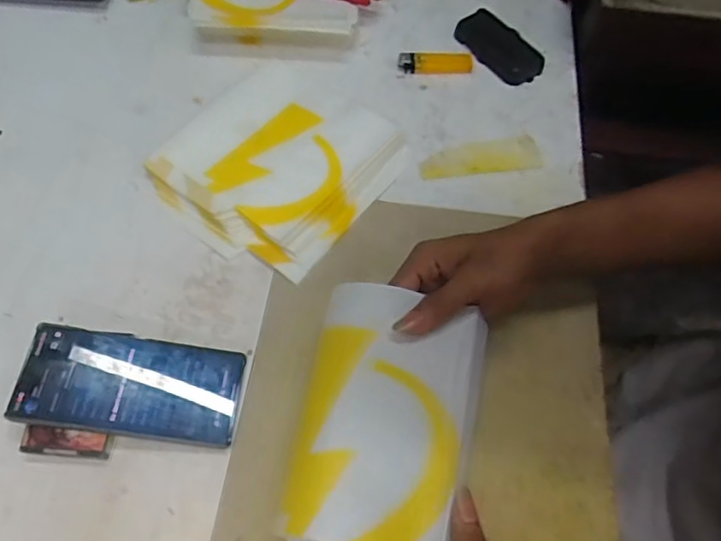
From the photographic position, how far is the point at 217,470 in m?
0.423

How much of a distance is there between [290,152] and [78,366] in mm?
267

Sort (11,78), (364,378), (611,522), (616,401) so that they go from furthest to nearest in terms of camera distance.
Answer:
(11,78) → (616,401) → (611,522) → (364,378)

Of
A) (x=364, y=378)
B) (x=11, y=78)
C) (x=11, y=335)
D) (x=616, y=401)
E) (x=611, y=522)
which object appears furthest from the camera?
(x=11, y=78)

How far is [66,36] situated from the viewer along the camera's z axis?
2.066 ft

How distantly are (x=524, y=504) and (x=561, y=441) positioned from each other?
0.057 metres

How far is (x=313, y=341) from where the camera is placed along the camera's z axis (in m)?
0.472

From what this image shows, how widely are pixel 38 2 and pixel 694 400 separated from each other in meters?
0.816

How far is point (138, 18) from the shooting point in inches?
25.43

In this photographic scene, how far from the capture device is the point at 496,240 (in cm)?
40.9

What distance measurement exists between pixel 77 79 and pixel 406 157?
378mm

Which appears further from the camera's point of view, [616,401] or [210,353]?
[616,401]

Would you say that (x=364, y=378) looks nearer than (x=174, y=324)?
Yes

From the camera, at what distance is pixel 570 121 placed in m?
0.593

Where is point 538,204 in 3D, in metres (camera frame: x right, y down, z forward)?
(0.169, -0.064, 0.543)

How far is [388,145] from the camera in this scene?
56.5 cm

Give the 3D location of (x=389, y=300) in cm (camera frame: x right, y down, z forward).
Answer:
(2.1, 2.2, 40.6)

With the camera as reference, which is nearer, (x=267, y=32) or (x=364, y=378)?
(x=364, y=378)

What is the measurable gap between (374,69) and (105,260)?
0.343 metres

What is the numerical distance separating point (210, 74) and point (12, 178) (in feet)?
0.756

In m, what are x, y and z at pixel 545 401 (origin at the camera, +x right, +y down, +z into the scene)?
(0.146, 0.103, 0.454)

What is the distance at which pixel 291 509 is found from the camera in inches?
13.45

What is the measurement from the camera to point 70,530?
15.93 inches
